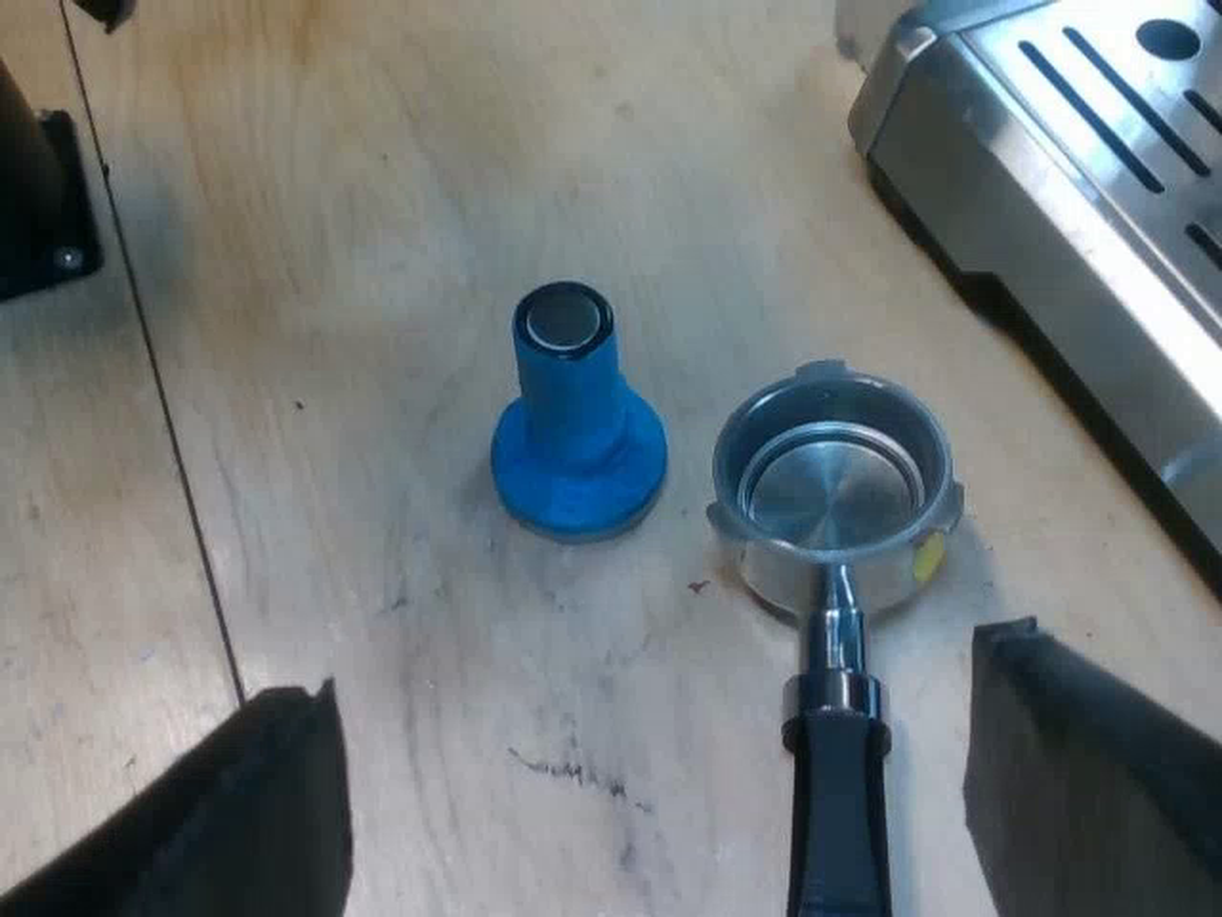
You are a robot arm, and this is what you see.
Q1. In three-dimensional space, how far apart are the blue flared tamper at (573,430) and the pale wooden table at (382,230)? Tell me briefly.
A1. 13 cm

Q2. distance camera the blue flared tamper at (573,430)
Tell me briefly.
A2. About 30 cm from the camera.

Q3. Where along the depth axis is the silver espresso machine at (1070,172), counting from the camera? Answer in a sentence.
A3. It's 32 cm away.

Q4. What's the distance to the pale wooden table at (382,230) from the camera position? Answer in a sentence.
A4. It's roughly 39 cm from the lens.

Q5. Not the length, the width: how wide is the blue flared tamper at (573,430)? Tell me briefly.
A5. Around 4 cm across.

Q6. Need depth of the round metal holder at (835,488) from the camera. Answer in a sentence.
A6. It's about 31 cm away.

